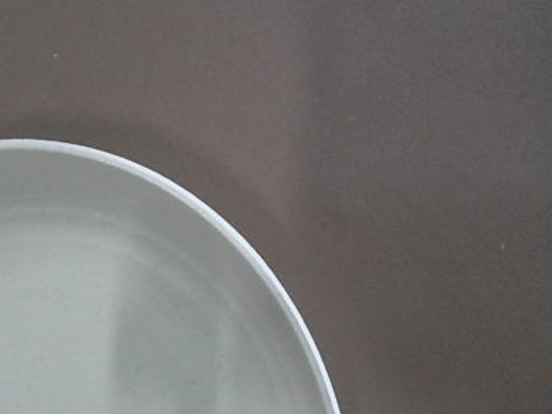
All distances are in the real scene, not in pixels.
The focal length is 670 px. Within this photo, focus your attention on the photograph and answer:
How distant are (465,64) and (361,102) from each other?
1.26 inches

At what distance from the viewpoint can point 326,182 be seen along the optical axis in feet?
0.670

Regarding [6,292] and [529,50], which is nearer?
[529,50]

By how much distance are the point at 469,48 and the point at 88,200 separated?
12.3 centimetres

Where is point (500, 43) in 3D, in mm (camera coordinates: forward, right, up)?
(197, 66, 48)

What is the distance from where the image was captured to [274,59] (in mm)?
211

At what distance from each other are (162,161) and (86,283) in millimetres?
46

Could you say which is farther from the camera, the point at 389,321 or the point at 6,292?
the point at 6,292

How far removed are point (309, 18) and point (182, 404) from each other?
4.91 inches

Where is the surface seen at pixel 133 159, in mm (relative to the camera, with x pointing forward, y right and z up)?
(218, -46, 15)

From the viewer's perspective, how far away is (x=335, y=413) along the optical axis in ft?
0.598

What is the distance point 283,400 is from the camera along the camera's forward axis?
0.192 m

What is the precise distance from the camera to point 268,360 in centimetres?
19.3

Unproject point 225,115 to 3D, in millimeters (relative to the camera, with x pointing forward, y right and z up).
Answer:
(212, -16, 29)

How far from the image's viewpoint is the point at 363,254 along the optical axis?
0.200 m

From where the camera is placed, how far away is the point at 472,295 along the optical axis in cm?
19.3

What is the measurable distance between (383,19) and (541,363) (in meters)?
0.110

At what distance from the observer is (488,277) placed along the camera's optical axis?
0.632ft

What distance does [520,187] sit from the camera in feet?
0.633

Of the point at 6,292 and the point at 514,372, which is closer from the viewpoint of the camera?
the point at 514,372
